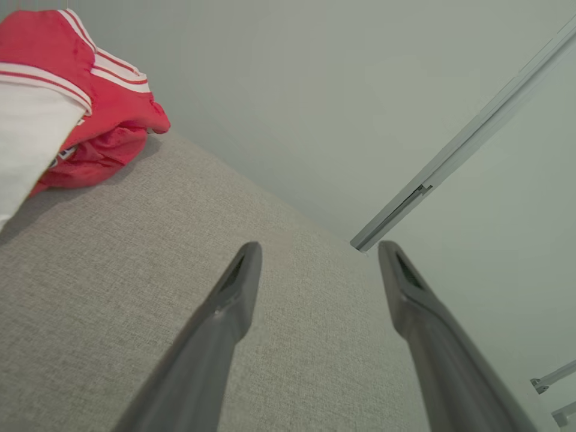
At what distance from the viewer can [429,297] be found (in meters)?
0.075

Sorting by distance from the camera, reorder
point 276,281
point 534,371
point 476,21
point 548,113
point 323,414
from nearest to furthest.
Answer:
point 323,414, point 276,281, point 476,21, point 548,113, point 534,371

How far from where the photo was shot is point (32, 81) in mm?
197

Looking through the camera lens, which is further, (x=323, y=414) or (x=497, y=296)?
(x=497, y=296)

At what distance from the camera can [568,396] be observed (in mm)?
968

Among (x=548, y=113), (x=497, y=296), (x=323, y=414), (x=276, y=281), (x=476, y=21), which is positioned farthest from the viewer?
(x=497, y=296)

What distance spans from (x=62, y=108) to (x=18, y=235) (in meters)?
0.084

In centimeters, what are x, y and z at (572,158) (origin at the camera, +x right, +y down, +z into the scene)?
(69.1, -14.1, 63.4)

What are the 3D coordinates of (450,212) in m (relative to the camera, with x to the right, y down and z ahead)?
(0.434, -0.010, 0.754)

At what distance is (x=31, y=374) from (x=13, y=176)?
0.105 meters

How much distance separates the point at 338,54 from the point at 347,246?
15.49 inches

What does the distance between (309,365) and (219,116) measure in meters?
0.577

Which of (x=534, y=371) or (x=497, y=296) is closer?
(x=497, y=296)

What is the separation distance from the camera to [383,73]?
595 mm

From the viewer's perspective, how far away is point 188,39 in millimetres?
608

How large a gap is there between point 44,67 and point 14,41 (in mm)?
30

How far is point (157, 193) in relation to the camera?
300mm

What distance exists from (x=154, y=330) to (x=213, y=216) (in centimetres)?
14.0

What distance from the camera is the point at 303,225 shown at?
1.418 feet

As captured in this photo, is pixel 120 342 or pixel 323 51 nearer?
pixel 120 342

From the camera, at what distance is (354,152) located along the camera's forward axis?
0.689 metres

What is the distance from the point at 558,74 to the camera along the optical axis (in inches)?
21.65

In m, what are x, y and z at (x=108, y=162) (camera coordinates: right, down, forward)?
(-0.145, -0.043, 0.258)
